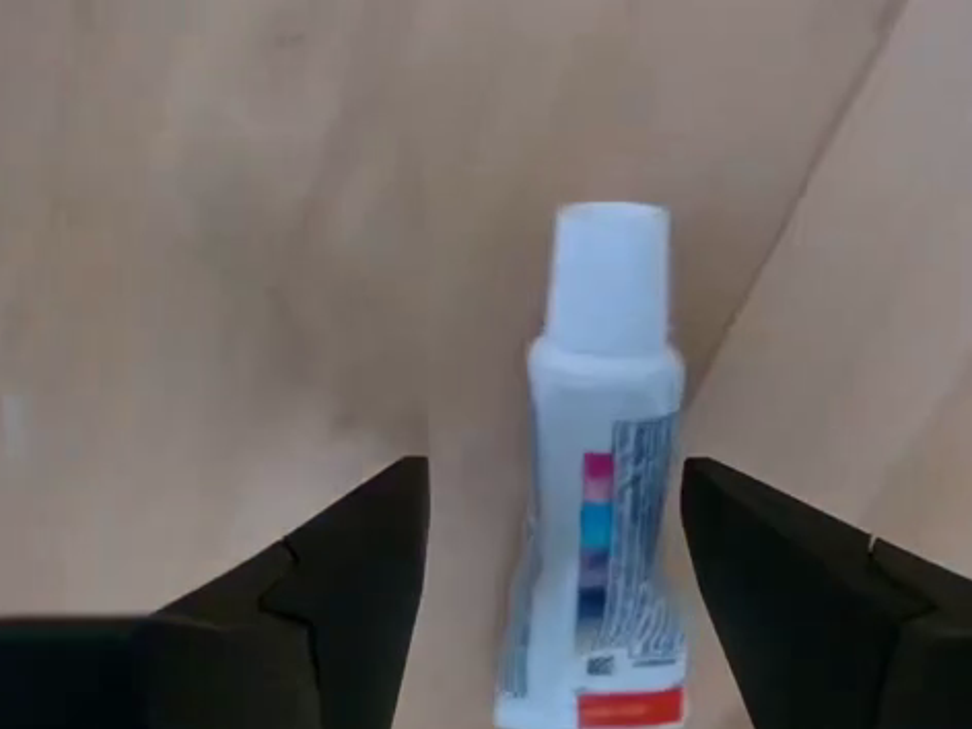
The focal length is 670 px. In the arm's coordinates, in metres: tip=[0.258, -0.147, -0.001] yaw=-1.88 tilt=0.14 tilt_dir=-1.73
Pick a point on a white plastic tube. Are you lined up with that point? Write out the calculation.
White plastic tube: pixel (602, 474)
Going straight down, the gripper lands at: (561, 493)
Gap right in the image ≈ 0.004 m
Gap up in the image ≈ 0.008 m
Image right, in the arm's axes = (cos(yaw), sin(yaw)) = (cos(-1.88), sin(-1.88)) = (-0.304, -0.953)
Image up, in the arm's axes = (-sin(yaw), cos(yaw)) = (0.953, -0.304)
Move = gap right · image right + gap up · image up = 0.004 · (-0.304, -0.953) + 0.008 · (0.953, -0.304) = (0.006, -0.006) m
Target = tip + move = (0.258, -0.147) + (0.006, -0.006) = (0.264, -0.153) m
Distance to move = √(0.006² + (-0.006)²) = 0.008 m
Lined up (within 0.02 m)? 0.008 < 0.02, so yes
